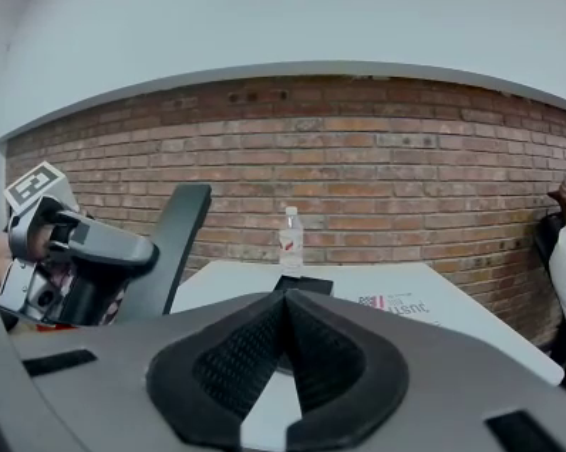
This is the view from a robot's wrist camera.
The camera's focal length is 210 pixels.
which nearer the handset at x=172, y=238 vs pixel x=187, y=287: The handset at x=172, y=238
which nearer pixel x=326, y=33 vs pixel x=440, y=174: Pixel x=326, y=33
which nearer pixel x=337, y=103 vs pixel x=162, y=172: Pixel x=337, y=103
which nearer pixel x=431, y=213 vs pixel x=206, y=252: Pixel x=431, y=213
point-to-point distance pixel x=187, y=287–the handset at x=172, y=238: 49 centimetres
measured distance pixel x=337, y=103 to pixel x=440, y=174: 47 centimetres
